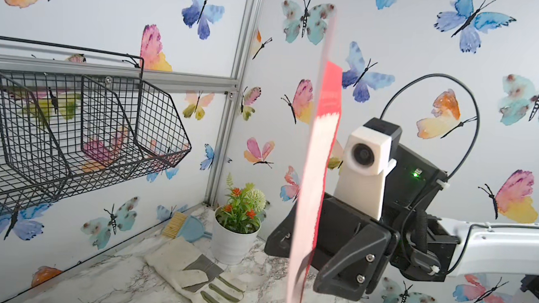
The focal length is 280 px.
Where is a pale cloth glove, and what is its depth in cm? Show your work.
Pixel: (213, 291)
Edges: (181, 294), (211, 262)
Span in the image = sqrt((211 - 181)^2 + (294 - 262)^2) = 44 px
Actual span ≈ 11.4 cm
Distance = focal length * actual span / span in the image = 280 * 11.4 / 44 = 72.5 cm
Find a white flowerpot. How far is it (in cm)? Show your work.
Pixel: (230, 244)
Edges: (212, 234), (249, 250)
Span in the image = sqrt((249 - 212)^2 + (250 - 234)^2) = 40 px
Actual span ≈ 10.6 cm
Distance = focal length * actual span / span in the image = 280 * 10.6 / 40 = 74.2 cm
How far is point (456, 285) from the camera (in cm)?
76.2
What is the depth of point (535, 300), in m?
0.41
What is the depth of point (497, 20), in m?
0.57
